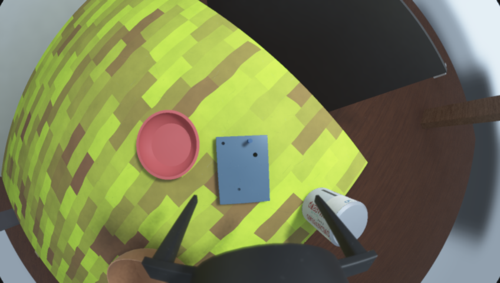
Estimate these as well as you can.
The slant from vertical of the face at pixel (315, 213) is 0°.
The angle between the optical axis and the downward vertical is 7°.
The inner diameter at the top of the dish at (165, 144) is 10.3cm.
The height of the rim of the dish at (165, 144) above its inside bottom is 2.4cm.
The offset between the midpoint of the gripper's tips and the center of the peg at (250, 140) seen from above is 5.5cm.
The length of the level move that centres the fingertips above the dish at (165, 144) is 13.4cm.
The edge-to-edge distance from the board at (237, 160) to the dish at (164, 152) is 2.7cm.
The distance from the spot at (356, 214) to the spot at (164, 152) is 32.3cm.
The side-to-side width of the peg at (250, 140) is 0.7cm.
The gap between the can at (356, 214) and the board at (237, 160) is 6.8cm.
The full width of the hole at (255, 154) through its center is 0.8cm.
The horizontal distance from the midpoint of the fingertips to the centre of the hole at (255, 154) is 3.7cm.
